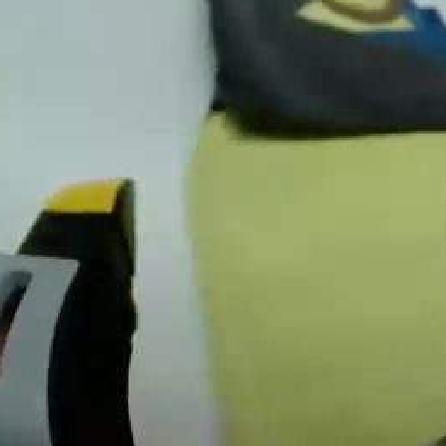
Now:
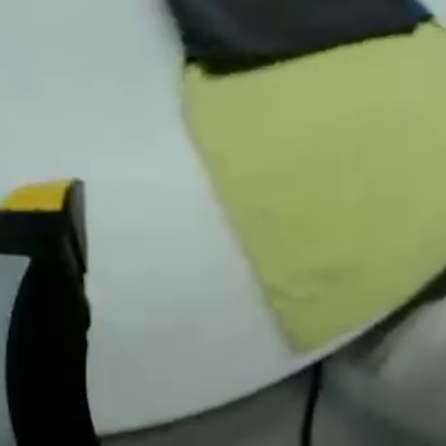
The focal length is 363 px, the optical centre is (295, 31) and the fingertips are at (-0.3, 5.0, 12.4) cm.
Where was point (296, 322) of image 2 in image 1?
out of view
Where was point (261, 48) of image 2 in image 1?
[308, 110]
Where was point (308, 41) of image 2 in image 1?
[369, 116]
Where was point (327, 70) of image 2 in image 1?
[382, 157]
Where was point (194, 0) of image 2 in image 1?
[244, 32]
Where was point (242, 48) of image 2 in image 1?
[284, 104]
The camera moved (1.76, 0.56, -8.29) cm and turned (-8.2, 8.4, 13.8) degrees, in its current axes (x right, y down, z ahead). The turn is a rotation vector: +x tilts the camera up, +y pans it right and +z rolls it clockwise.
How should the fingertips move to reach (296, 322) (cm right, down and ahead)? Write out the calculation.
Match in image 1: out of view, so can't triangulate
Depth by eye ~ 18.2 cm
Right of the camera ~ 0.1 cm
Down from the camera ~ 19.2 cm
Offset = (right, down, depth) - fingertips = (0.1, 19.2, 18.2) - (-0.3, 5.0, 12.4) = (0.4, 14.2, 5.8) cm
Between the fingers? no
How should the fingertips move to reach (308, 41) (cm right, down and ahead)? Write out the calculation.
Match in image 1: (369, 116)
Lens distortion: too large to triangulate
Depth by eye ~ 37.1 cm
Right of the camera = (x - centre x) * depth / focal length = (308 - 295) * 37.1 / 363 = 1.3 cm
Down from the camera = (y - centre y) * depth / focal length = (41 - 31) * 37.1 / 363 = 1.0 cm
Offset = (right, down, depth) - fingertips = (1.3, 1.0, 37.1) - (-0.3, 5.0, 12.4) = (1.6, -4.0, 24.7) cm
Between the fingers? no
